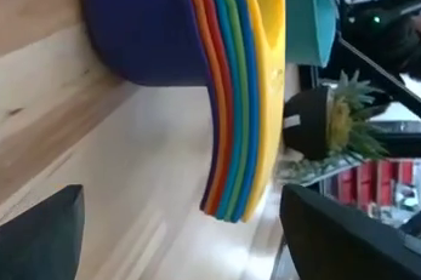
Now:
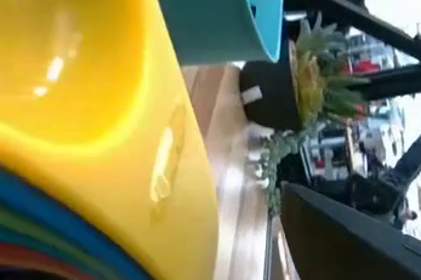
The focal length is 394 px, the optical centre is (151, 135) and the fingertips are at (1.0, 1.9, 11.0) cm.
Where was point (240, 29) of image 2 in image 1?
[308, 41]
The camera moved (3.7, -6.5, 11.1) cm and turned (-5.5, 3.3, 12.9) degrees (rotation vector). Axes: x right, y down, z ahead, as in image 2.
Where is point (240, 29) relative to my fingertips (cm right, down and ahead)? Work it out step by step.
Match in image 1: (308, 41)
Lens distortion: small
Without the rotation = (308, 41) rotated by (5.5, -3.3, -12.9) degrees = (258, -28)
Shift in y = -28 - 29 = -57 px
Pixels from centre = -28 - 135 = -163 px
Depth = (focal length · move down - pixels from centre · move ahead) / shift = (394 · (-6.5) - (-163) · 11.1) / (-57) = (-2561 - (-1809.3)) / (-57) = -751.7 / (-57) = 13.2 cm
Right of the camera = (x - centre x) · depth / focal length = (240 - 151) · 13.2 / 394 = 3.0 cm
Down from the camera = (y - centre y) · depth / focal length = (29 - 135) · 13.2 / 394 = -3.6 cm
From the fingertips = (right, down, depth) - fingertips = (3.0, -3.6, 13.2) - (1.0, 1.9, 11.0) = (2.0, -5.5, 2.2) cm
Between the fingers? no
